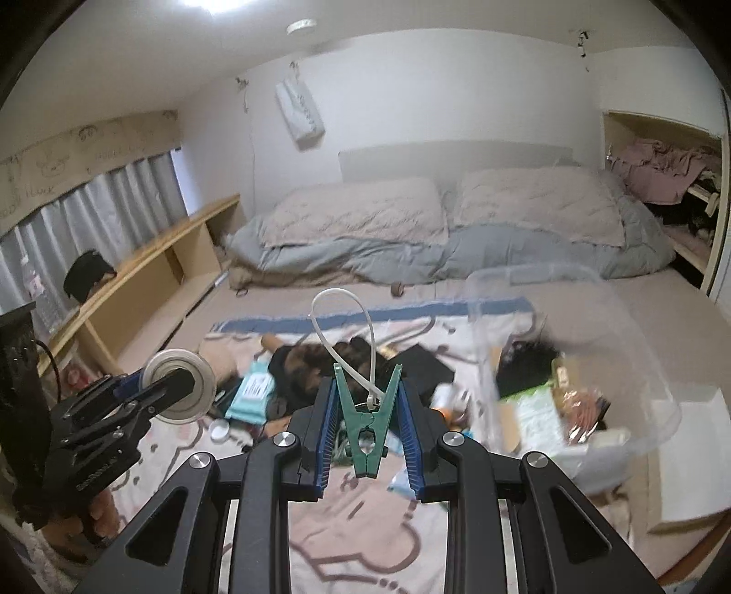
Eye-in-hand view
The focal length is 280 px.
depth margin pixel x=542, y=386 over the green clothespin at x=366, y=423	11.4in
the wooden shelf at x=151, y=270-the teal wipes pack at x=256, y=395 closer to camera	the teal wipes pack
depth reading for the pink patterned blanket at x=347, y=517	13.6in
3D dist the wooden shelf at x=151, y=270 to the green clothespin at x=366, y=423	51.5in
camera depth of pixel x=583, y=174	31.0in
